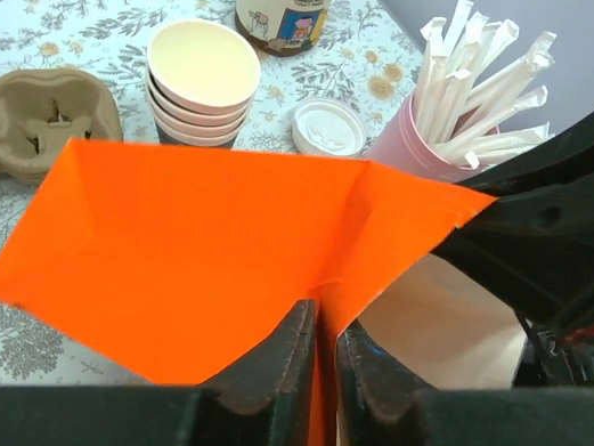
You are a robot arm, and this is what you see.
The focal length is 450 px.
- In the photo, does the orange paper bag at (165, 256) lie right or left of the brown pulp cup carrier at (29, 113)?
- Right
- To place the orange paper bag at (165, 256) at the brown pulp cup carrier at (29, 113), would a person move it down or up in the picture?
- Up
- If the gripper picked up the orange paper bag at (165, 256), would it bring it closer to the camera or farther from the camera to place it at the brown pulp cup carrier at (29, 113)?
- Farther
